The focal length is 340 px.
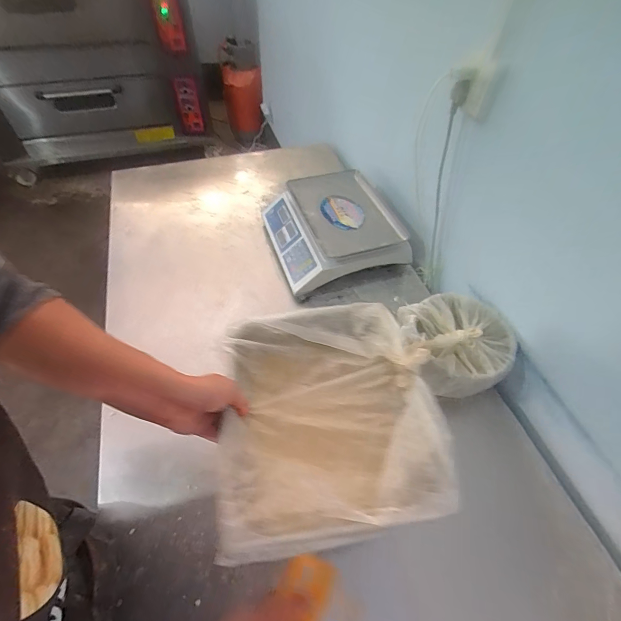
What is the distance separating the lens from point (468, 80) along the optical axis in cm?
60.4

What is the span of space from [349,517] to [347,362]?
219 mm

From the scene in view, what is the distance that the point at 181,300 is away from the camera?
876 mm

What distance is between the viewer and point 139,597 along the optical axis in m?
0.537

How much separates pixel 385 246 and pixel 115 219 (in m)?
0.860

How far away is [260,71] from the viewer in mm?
2331

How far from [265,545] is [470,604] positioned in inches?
17.01

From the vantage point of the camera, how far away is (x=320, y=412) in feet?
1.556

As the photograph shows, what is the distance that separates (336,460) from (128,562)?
41.6cm

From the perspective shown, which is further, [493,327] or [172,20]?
[172,20]

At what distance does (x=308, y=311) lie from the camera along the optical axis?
0.576 m

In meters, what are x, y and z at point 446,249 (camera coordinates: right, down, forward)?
(0.455, -0.205, 1.149)

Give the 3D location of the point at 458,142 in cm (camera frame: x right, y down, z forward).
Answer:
(34.7, -39.5, 80.6)

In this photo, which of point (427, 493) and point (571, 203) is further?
point (571, 203)

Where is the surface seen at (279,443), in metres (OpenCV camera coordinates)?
(-0.042, 0.181, 0.468)

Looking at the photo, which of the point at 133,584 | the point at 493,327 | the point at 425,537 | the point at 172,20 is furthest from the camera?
the point at 172,20

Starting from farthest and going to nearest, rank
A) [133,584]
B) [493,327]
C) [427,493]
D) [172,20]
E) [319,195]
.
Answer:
1. [172,20]
2. [319,195]
3. [493,327]
4. [133,584]
5. [427,493]

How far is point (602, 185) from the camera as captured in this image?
69.4cm

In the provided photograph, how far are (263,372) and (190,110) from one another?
2.598 m

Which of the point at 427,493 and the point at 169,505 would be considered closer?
the point at 427,493

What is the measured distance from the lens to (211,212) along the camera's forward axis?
1.110m

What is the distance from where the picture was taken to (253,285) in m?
0.907

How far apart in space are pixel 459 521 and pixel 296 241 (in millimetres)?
709
